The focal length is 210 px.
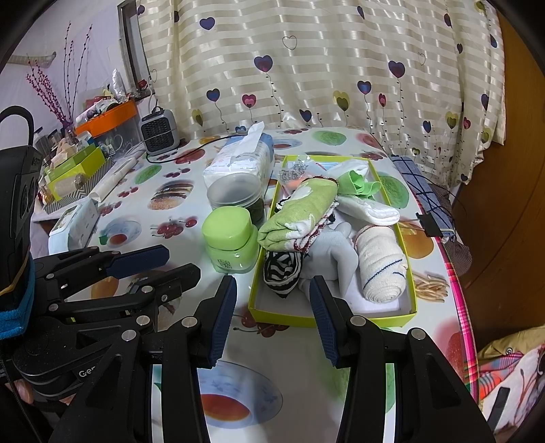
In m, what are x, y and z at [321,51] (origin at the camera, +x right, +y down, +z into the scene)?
(0.155, -0.551, 0.464)

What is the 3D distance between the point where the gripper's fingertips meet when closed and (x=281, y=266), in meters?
0.061

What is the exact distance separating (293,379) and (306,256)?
113mm

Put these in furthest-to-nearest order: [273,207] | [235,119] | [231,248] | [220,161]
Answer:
[235,119]
[220,161]
[273,207]
[231,248]

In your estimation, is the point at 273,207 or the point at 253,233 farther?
the point at 273,207

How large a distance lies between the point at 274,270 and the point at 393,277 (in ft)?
0.356

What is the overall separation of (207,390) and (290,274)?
135mm

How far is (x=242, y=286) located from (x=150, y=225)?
0.209 meters

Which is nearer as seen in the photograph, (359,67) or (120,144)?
(359,67)

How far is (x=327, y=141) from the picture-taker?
0.465 meters

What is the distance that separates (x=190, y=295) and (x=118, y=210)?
304 mm

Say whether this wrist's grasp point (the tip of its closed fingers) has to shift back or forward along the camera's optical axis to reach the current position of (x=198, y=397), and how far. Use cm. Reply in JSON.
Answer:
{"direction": "back", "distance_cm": 8.3}

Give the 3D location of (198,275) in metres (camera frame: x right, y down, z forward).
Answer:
(-0.054, 0.035, 0.146)

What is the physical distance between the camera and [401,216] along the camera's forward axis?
10.60 inches

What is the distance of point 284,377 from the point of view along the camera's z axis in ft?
0.486

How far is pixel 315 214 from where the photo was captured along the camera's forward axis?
0.191 metres

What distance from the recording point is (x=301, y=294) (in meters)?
0.192

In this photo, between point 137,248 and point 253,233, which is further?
point 137,248

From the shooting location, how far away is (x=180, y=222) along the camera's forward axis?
1.017 ft

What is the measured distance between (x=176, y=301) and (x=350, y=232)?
20.6 cm

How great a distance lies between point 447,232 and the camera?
0.462m

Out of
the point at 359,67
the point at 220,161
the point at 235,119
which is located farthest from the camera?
the point at 235,119

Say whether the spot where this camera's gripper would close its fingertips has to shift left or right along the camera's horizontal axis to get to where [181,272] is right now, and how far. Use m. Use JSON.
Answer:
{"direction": "left", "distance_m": 0.062}

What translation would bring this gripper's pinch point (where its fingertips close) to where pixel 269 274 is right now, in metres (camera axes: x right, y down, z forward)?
(-0.002, 0.005, 0.061)

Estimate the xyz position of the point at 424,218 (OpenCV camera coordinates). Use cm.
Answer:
(23.3, -1.5, 25.6)

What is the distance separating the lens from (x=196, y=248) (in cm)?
26.7

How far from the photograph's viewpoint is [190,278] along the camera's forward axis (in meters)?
0.139
